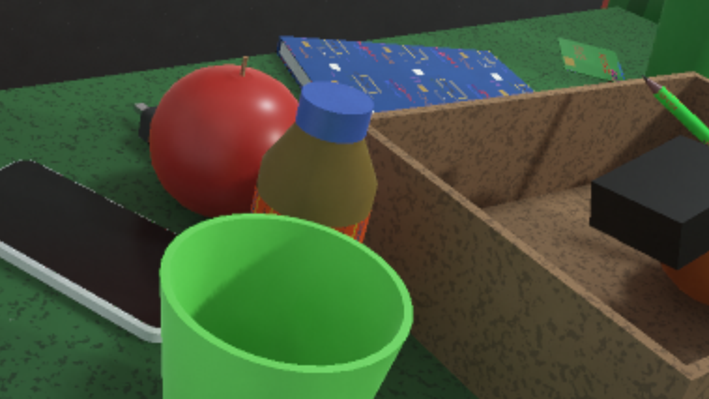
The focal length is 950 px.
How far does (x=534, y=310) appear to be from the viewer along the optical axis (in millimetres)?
397

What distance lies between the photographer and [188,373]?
0.304 meters

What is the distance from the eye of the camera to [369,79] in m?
0.678

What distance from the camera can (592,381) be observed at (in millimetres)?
380

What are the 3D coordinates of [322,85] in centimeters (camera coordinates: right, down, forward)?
(-1.4, -4.7, 39.4)

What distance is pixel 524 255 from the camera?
0.396 metres

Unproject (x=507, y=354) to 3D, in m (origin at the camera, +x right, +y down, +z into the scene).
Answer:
(0.063, 0.064, 0.412)

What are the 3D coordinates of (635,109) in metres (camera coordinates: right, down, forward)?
(0.178, -0.058, 0.623)

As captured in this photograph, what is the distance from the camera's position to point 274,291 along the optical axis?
0.368m

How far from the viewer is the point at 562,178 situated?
61.3 cm

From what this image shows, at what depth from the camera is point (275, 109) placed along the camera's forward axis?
0.469 meters

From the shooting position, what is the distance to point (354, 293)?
0.357m
